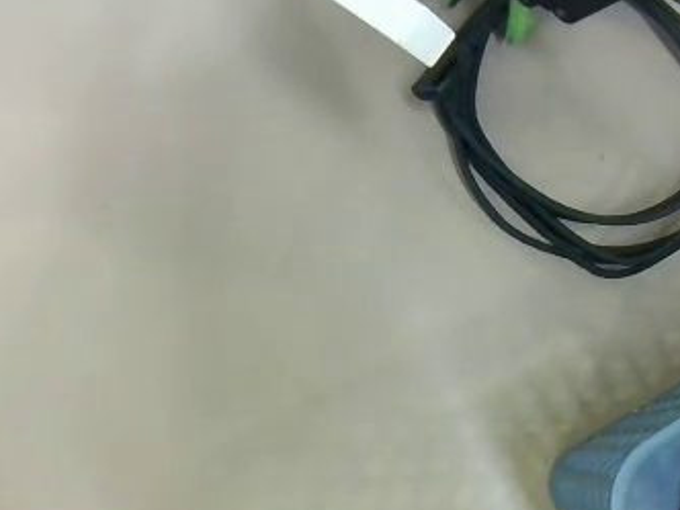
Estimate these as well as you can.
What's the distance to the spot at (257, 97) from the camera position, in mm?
376

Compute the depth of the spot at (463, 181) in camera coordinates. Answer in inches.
14.3

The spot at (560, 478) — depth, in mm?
311

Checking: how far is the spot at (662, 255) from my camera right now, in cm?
34.4

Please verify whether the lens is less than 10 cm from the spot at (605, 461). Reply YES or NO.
NO

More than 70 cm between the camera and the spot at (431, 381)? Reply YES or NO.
NO

